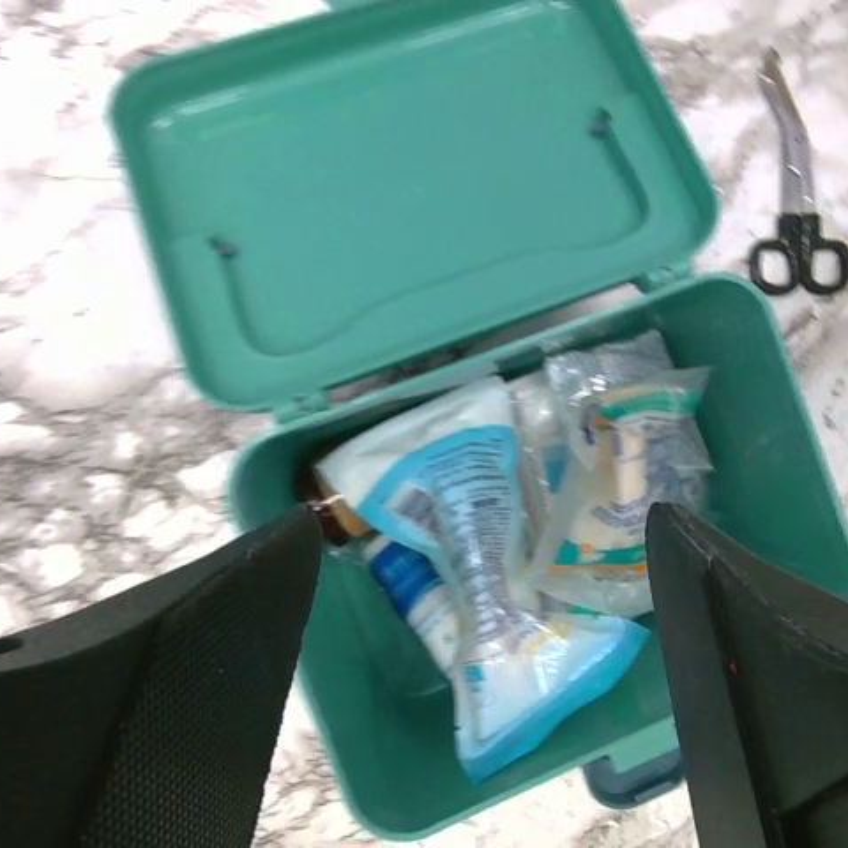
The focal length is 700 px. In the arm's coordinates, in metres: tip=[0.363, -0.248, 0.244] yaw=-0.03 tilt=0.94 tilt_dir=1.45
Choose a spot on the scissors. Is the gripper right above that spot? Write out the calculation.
Scissors: pixel (799, 242)
Where the gripper would land: (456, 496)
Gap right in the picture ≈ 0.202 m
Gap up in the picture ≈ 0.142 m
Picture right, in the arm's axes = (cos(yaw), sin(yaw)) = (cos(-0.03), sin(-0.03)) = (1.000, -0.030)
Picture up, in the arm's axes = (-sin(yaw), cos(yaw)) = (0.030, 1.000)
Move = gap right × picture right + gap up × picture up = 0.202 × (1.000, -0.030) + 0.142 × (0.030, 1.000) = (0.206, 0.136) m
Goal = tip + move = (0.363, -0.248) + (0.206, 0.136) = (0.569, -0.112) m
Length of the move = √(0.206² + 0.136²) = 0.247 m
Lined up (within 0.02 m)? 0.247 ≥ 0.02, so no
